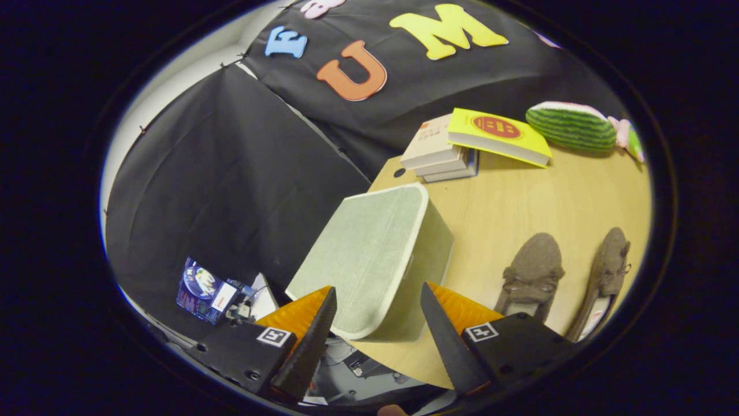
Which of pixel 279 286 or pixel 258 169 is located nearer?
pixel 258 169

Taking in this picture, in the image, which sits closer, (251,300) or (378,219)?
(378,219)

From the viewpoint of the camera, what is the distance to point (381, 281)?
0.618 feet

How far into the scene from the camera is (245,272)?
0.863 metres

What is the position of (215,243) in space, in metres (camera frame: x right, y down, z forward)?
(-0.889, 0.175, 0.751)

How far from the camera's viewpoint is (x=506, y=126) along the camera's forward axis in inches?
13.67

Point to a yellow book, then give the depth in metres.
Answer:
(499, 136), 0.325 metres

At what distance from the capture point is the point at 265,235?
2.978ft

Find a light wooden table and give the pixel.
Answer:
(519,202)

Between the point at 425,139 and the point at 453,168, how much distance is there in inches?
5.64

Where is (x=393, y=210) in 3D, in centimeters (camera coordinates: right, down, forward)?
(2.4, -0.9, 26.5)

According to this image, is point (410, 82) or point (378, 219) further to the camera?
point (410, 82)

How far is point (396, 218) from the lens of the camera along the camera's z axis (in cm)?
24.9

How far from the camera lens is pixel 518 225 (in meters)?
0.279

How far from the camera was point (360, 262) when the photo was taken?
228 millimetres

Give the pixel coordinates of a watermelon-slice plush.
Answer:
(571,127)

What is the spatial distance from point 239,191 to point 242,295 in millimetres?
621

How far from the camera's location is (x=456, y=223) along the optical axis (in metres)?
0.392

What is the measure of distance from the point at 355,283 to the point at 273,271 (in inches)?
38.67

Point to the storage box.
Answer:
[381, 254]

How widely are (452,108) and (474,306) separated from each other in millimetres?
733
